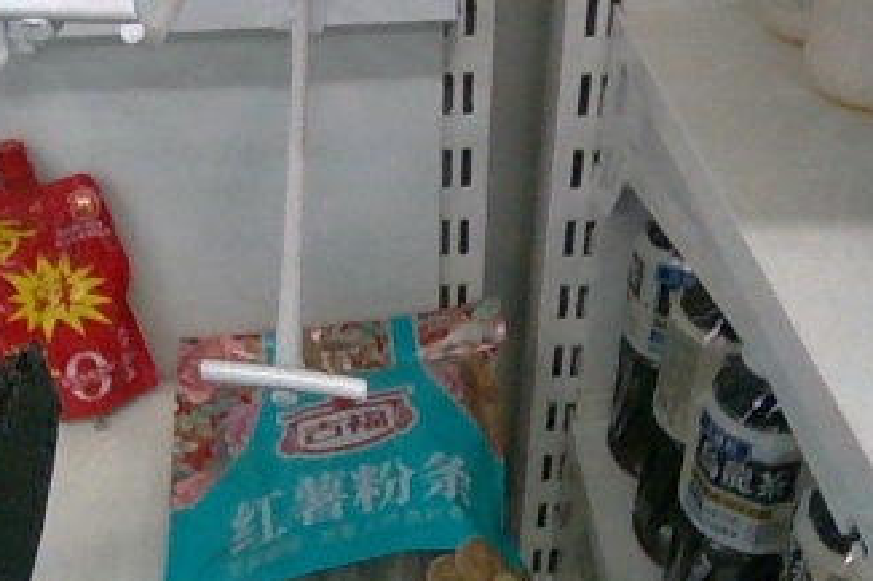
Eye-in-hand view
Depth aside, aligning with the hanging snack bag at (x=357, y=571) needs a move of 26 millimetres to the left and 351 millimetres down.
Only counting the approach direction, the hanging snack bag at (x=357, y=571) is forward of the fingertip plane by 257 millimetres.
